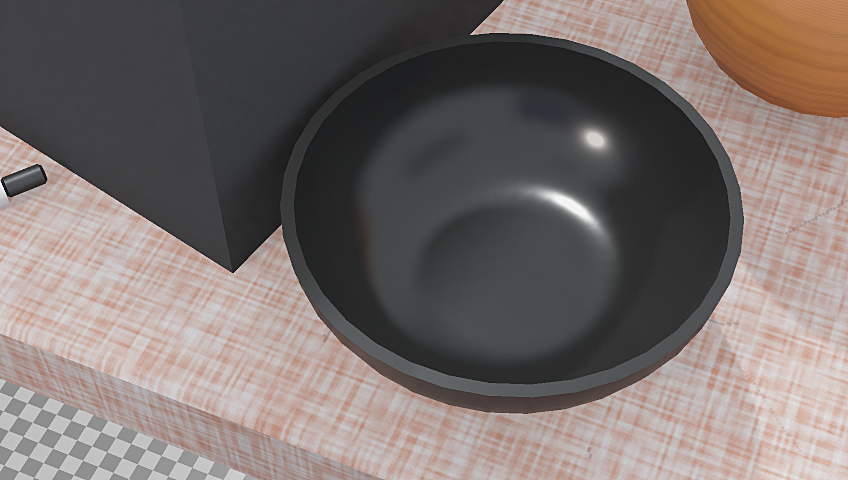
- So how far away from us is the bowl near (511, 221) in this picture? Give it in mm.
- 340 millimeters
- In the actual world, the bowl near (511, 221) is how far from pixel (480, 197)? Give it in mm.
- 11 millimeters
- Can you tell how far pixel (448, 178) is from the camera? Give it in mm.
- 346 millimeters
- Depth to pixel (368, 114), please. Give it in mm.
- 334 millimeters
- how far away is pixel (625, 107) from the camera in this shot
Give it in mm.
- 336 millimeters
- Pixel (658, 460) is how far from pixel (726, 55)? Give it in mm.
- 106 millimeters
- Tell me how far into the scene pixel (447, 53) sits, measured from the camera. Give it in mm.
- 336 millimeters
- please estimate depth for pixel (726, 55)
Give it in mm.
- 343 millimeters
